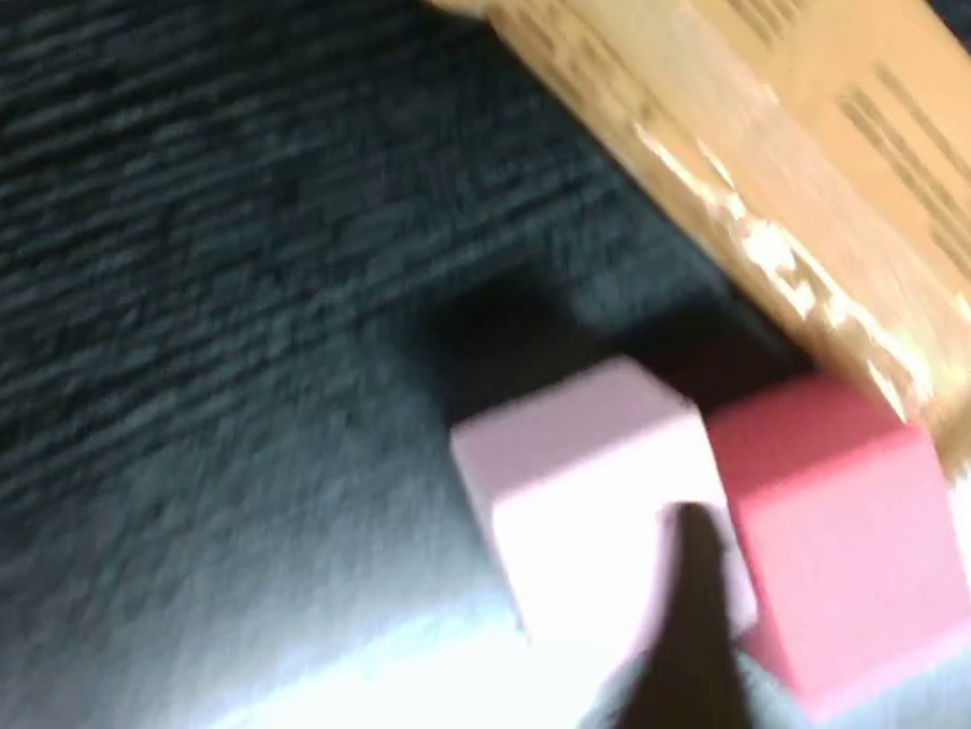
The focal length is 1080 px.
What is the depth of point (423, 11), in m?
0.19
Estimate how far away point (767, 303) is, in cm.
20.1
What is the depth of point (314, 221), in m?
0.19
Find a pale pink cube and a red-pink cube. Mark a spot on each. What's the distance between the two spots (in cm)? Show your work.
Pale pink cube: pixel (584, 495), depth ≈ 16.6 cm
Red-pink cube: pixel (841, 532), depth ≈ 17.9 cm
Offset across the image ≈ 4.4 cm
Depth offset = 17.9 - 16.6 = 1.3 cm
Distance = √(offset across the image² + depth offset²) = √(4.4² + 1.3²) = 4.6 cm
